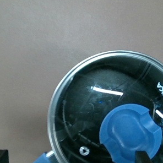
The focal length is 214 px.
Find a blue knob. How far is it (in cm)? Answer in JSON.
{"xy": [130, 133], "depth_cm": 21.2}
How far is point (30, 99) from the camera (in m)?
0.333
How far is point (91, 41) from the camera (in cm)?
33.7
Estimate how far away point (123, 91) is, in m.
0.266
